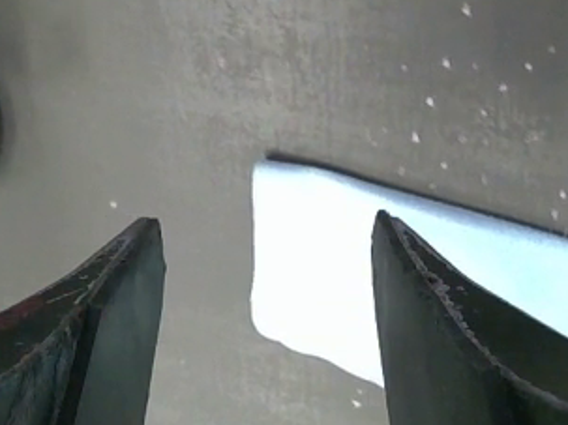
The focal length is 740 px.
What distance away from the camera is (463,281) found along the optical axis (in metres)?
0.111

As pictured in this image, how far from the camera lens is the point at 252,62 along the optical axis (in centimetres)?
21.9

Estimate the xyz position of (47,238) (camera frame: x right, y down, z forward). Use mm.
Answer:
(-96, 10, 301)

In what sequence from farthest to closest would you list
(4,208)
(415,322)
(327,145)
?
1. (4,208)
2. (327,145)
3. (415,322)

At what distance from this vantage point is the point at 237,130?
0.233 meters

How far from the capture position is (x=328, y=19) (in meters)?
0.202

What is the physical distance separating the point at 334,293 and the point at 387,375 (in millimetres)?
107

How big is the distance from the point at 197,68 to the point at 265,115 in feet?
0.088

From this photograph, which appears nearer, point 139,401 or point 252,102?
point 139,401

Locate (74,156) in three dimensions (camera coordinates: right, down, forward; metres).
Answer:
(-0.078, -0.021, 0.273)

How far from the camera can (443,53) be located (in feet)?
0.626

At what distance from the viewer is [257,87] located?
222 mm

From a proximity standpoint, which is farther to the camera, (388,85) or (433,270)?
(388,85)

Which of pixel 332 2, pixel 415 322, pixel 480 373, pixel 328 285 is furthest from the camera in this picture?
pixel 328 285

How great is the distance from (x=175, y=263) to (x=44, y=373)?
19.6 centimetres

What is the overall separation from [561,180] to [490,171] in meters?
0.019

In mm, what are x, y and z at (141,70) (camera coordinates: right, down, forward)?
(-47, -47, 240)

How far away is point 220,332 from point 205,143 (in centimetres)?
7.5

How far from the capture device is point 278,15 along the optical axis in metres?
0.208

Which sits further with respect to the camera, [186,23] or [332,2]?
[186,23]

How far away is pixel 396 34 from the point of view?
7.67 inches

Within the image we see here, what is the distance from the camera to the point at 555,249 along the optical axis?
7.87 inches
